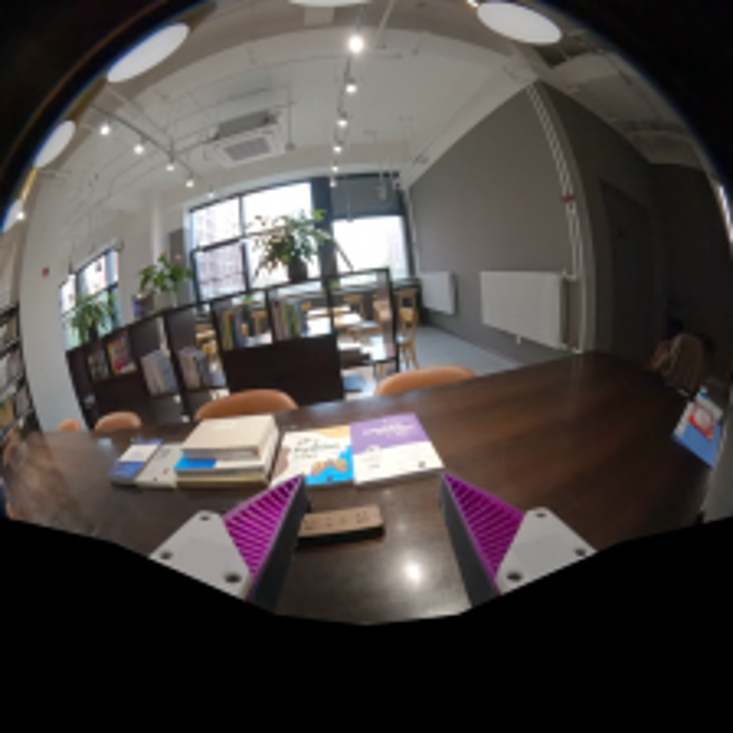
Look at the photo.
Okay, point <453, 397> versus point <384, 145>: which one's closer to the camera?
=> Point <453, 397>.
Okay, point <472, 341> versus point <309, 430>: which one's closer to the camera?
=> Point <309, 430>.
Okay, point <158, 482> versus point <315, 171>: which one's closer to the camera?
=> Point <158, 482>.
